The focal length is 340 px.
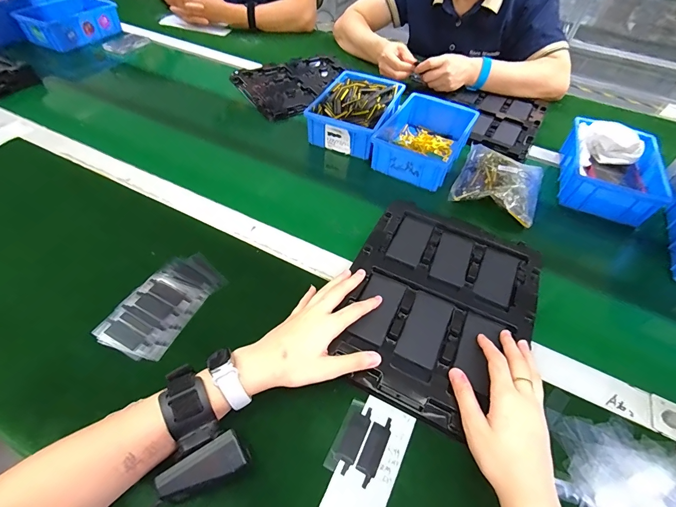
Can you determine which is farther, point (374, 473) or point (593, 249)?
point (593, 249)

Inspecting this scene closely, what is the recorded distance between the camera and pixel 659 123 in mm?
804

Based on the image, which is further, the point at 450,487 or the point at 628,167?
the point at 628,167

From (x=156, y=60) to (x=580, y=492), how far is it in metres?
1.738

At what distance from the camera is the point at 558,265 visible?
2.120ft

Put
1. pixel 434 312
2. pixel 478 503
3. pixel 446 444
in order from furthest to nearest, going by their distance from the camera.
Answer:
pixel 434 312 > pixel 446 444 > pixel 478 503

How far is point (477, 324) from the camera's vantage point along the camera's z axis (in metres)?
0.392

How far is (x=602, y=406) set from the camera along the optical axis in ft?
1.191

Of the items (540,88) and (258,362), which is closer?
(258,362)

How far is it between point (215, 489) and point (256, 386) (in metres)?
0.093

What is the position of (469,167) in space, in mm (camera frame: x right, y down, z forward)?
(230, -150, 594)

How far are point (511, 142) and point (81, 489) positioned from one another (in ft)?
2.619

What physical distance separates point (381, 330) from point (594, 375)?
250 mm

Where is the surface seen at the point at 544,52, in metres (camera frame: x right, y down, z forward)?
(0.482, -0.468, 0.796)

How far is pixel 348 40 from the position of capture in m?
0.914

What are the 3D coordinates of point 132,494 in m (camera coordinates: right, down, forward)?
(-0.175, 0.206, 0.291)

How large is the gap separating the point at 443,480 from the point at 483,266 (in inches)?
10.02

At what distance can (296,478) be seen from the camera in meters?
0.309

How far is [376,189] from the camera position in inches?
25.77

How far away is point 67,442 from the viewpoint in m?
0.277

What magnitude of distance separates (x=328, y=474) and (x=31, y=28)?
113.8cm

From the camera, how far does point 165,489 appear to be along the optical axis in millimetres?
273

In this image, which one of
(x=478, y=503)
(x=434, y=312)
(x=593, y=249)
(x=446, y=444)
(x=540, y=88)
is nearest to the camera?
(x=478, y=503)
